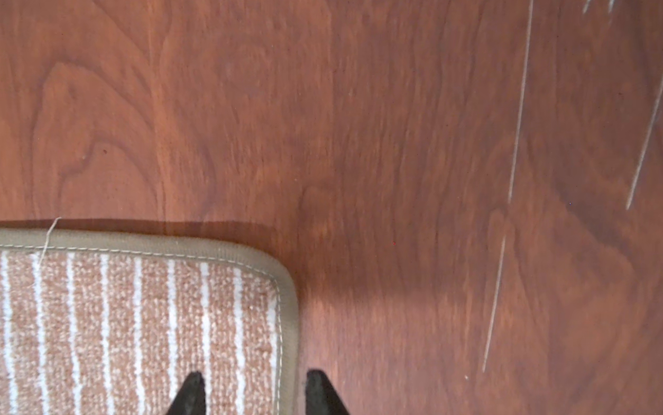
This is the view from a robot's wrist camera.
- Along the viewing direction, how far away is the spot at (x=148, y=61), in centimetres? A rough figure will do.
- That's 12cm.
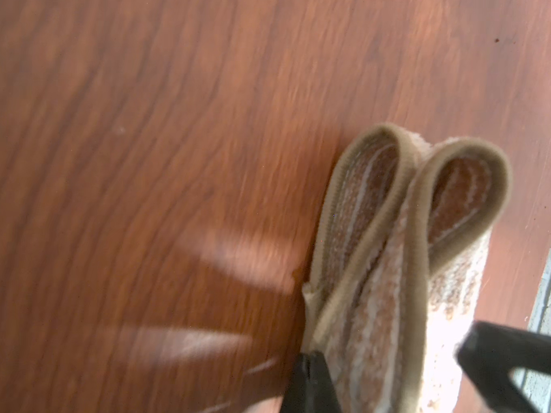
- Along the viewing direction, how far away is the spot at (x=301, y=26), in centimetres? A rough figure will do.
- That's 8cm.
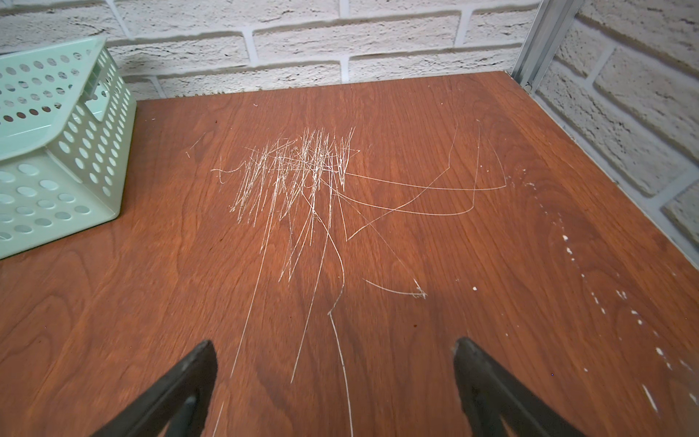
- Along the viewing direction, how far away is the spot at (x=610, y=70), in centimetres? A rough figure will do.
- That's 28cm.
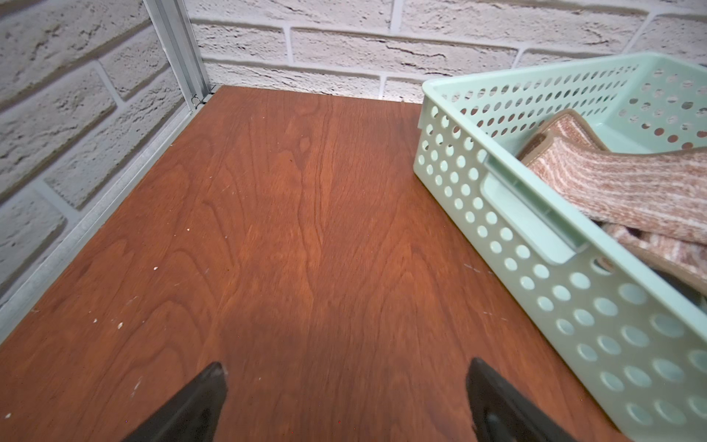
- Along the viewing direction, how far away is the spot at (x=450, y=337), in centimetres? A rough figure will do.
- That's 17cm.
